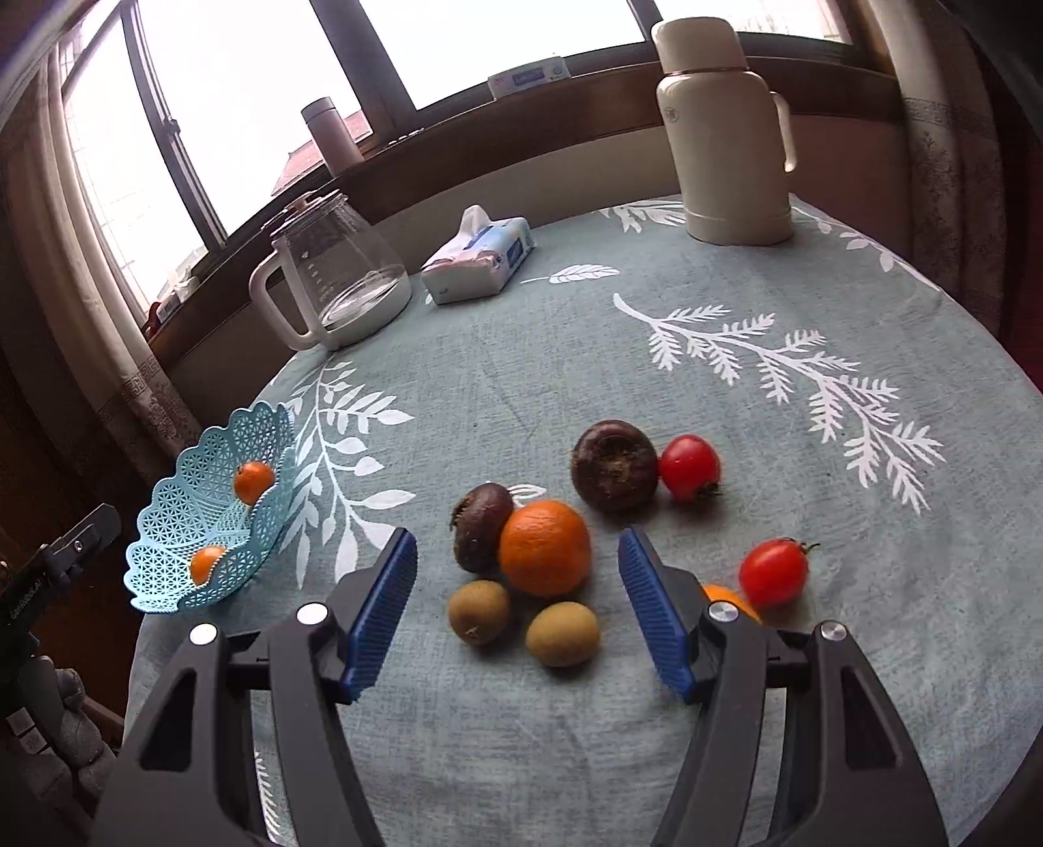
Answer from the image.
> Suppose you stand behind the camera facing the same way. Which shoulder, left or right, is the pale blue lattice plastic basket at 193,510 closer to?
1. right
2. left
2.
> Starting from the centre of the picture, which direction leads away from the pale blue lattice plastic basket at 193,510, right or left?
1. right
2. left
1.
